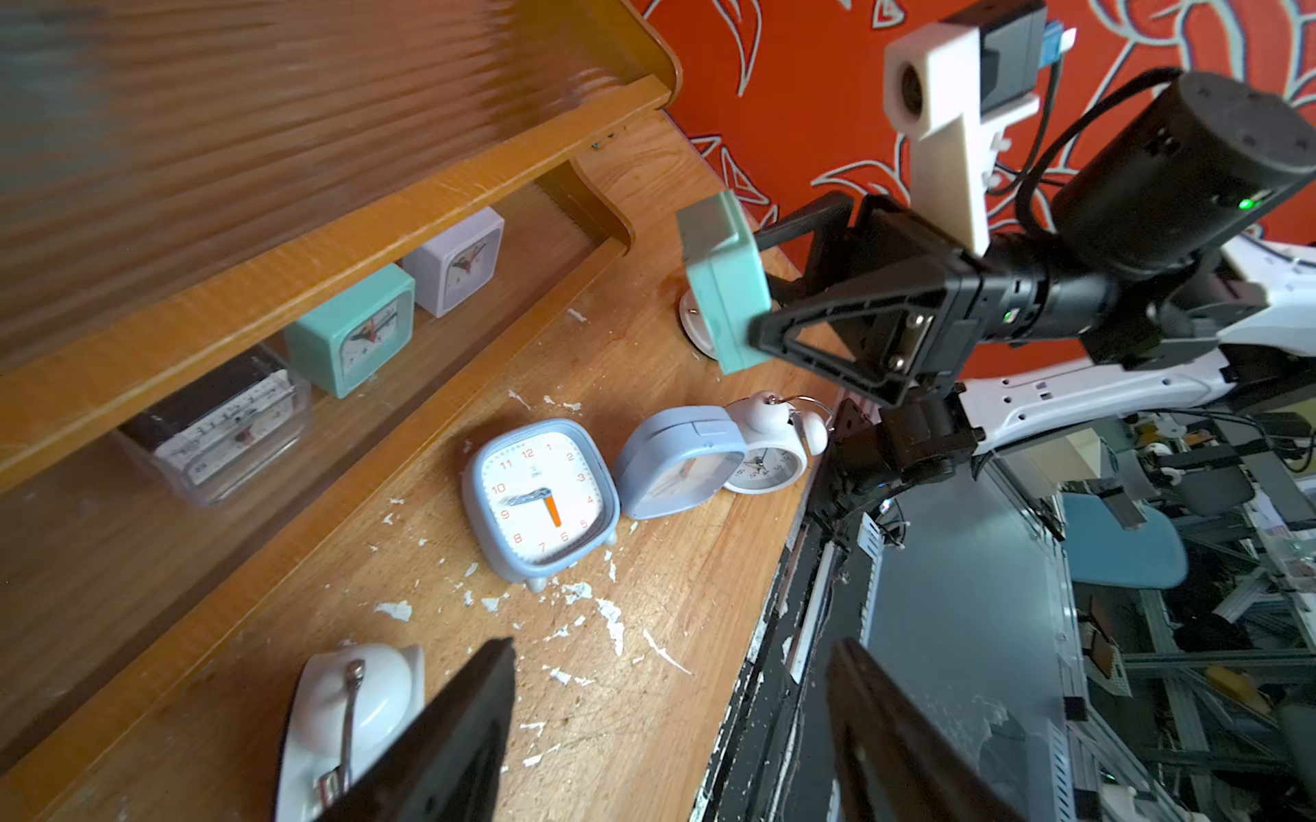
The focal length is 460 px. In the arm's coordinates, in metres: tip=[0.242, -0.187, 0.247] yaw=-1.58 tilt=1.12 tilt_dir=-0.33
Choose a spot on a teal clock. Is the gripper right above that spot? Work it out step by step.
Teal clock: at (720, 282)
Going straight down, the gripper lands at: (444, 685)
Gap right in the picture ≈ 0.043 m
Gap up in the picture ≈ 0.140 m
Picture right, in the arm's axes = (cos(yaw), sin(yaw)) = (cos(-1.58), sin(-1.58)) = (-0.009, -1.000)
Picture up, in the arm's axes = (-sin(yaw), cos(yaw)) = (1.000, -0.009)
Move = gap right * picture right + gap up * picture up = 0.043 * (-0.009, -1.000) + 0.140 * (1.000, -0.009) = (0.140, -0.044) m
Goal = tip + move = (0.242, -0.187) + (0.140, -0.044) = (0.382, -0.231) m
Length of the move = sqrt(0.140^2 + (-0.044)^2) = 0.147 m
Lined up (within 0.02 m)? 0.147 >= 0.02, so no
